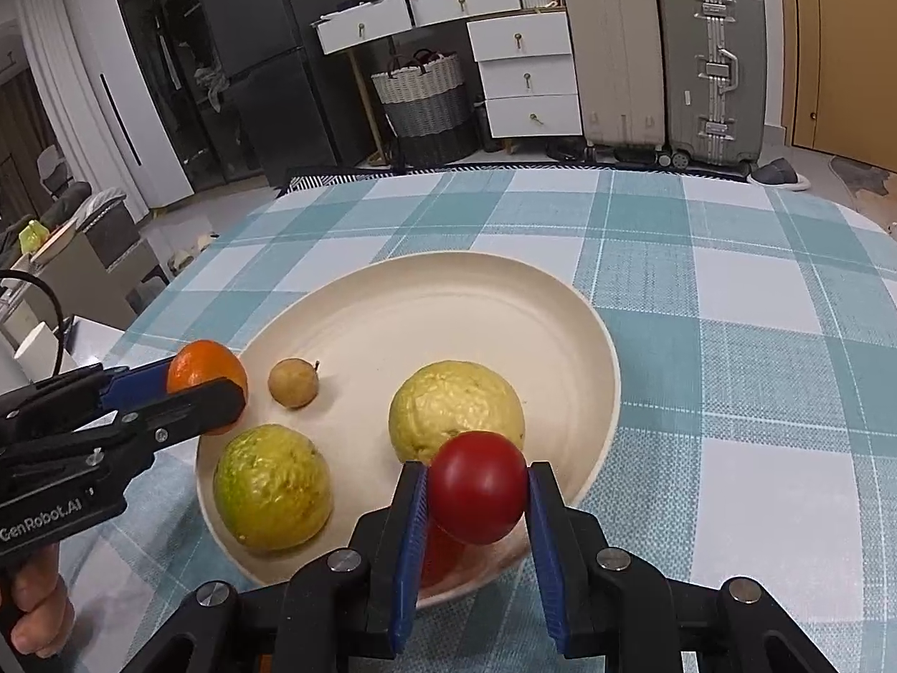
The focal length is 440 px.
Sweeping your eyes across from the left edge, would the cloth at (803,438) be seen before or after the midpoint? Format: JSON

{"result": "after"}

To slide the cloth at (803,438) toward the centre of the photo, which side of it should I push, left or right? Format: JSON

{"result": "right"}

